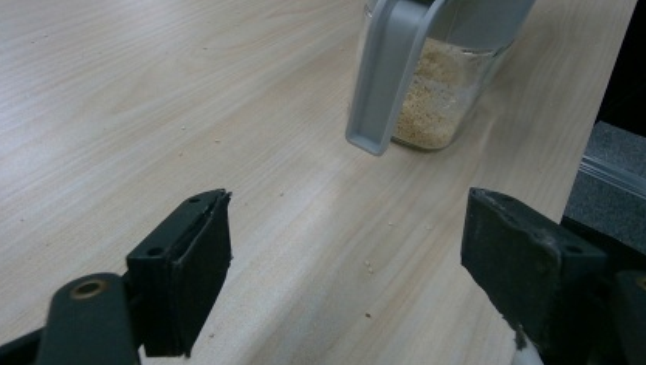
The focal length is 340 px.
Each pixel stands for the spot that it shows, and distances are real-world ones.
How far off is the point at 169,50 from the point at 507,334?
27.0 centimetres

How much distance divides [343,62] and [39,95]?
0.199 metres

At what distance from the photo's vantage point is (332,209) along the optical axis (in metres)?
0.171

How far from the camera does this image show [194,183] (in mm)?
173

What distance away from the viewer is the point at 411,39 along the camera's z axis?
12.8 centimetres

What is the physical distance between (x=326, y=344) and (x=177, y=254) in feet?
0.280

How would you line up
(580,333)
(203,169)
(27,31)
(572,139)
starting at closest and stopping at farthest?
(580,333) < (203,169) < (572,139) < (27,31)

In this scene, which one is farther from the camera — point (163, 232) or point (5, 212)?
point (5, 212)

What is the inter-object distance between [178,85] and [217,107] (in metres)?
0.035

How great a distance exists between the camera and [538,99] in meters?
0.247

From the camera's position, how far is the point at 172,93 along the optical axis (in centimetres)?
21.5

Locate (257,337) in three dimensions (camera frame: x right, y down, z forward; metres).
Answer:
(-0.025, 0.061, 0.130)

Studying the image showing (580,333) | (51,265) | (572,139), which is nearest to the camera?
(580,333)

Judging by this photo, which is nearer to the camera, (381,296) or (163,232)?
(163,232)

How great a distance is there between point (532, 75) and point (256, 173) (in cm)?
23.5

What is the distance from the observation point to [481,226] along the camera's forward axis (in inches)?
3.49

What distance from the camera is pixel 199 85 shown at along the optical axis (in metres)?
0.223

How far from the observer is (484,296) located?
0.149 meters

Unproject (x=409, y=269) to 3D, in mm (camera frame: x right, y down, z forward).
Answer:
(40, 40, 154)

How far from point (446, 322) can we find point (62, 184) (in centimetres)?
19.2

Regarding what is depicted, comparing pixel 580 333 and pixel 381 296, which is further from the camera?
pixel 381 296

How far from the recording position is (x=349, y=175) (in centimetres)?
18.6

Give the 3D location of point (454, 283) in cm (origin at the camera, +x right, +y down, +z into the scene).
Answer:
(5.9, 4.6, 15.1)
